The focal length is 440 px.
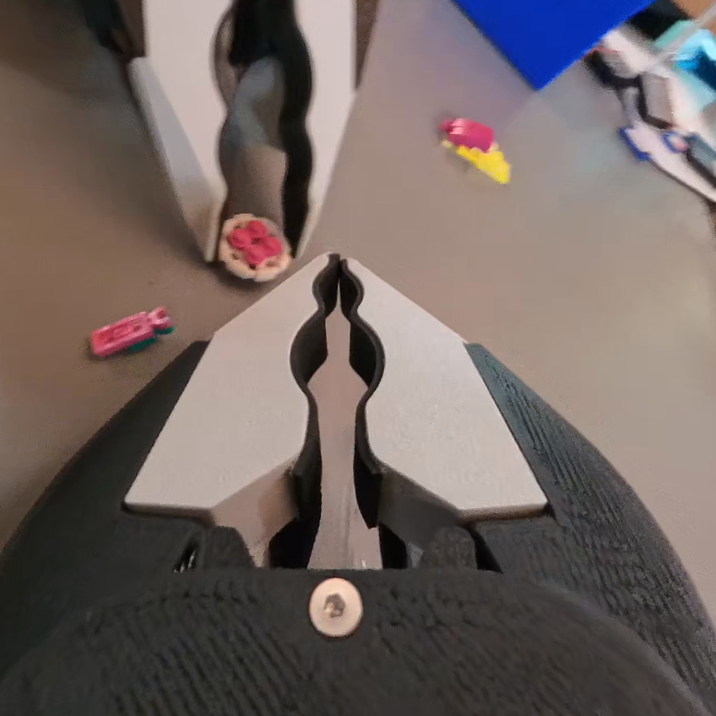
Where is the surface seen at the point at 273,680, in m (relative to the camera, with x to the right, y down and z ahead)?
(-0.009, 0.032, 0.049)

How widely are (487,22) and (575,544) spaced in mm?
390

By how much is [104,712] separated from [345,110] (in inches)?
6.44

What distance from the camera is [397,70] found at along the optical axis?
253 mm

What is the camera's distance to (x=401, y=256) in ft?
0.674

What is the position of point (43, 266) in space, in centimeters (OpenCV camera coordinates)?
(-9.6, -2.9, 12.8)

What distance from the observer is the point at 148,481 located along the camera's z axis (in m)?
0.070

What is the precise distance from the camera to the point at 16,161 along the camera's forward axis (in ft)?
0.432

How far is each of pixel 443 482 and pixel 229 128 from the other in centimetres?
17.3

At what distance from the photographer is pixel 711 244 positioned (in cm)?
40.4

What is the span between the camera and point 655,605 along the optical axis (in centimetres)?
6.0

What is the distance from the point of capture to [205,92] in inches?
4.73

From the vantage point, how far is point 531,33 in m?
0.306

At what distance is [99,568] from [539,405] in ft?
0.240

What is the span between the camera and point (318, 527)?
0.492 feet

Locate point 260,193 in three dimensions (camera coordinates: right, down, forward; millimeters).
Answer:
(-41, -71, 176)
